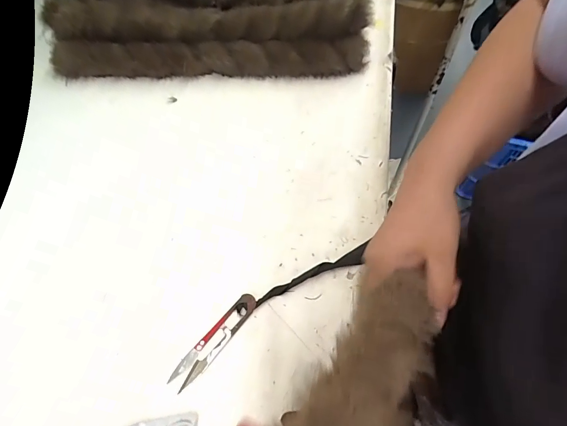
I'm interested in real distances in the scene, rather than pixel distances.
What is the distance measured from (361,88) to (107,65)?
33.5 cm

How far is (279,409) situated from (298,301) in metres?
0.091

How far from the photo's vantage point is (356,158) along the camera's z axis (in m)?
0.397

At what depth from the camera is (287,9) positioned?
1.366 ft

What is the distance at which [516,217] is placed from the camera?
22.4 centimetres

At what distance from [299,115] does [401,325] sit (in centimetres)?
29.7

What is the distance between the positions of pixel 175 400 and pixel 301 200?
0.728ft

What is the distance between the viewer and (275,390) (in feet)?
0.978

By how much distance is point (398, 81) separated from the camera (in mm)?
1387

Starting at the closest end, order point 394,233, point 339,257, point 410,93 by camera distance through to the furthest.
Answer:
point 394,233
point 339,257
point 410,93

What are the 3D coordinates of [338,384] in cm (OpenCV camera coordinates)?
(2.4, 7.5, 15.4)

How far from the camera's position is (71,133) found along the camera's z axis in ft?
1.523

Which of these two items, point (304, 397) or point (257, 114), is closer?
point (304, 397)

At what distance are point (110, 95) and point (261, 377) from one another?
0.402 metres

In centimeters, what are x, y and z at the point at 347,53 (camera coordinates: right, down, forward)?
(7.9, -19.8, 43.8)

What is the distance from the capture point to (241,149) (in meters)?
0.423

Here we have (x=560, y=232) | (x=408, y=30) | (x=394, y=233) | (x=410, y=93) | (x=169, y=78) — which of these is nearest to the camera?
(x=560, y=232)

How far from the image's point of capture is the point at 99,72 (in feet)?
1.559

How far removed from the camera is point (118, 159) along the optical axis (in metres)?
0.456

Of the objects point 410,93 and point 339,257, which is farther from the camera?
point 410,93

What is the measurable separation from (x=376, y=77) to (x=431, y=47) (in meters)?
0.959

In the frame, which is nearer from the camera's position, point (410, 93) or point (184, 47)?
point (184, 47)

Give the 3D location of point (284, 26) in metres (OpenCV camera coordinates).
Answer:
(0.001, -0.221, 0.419)
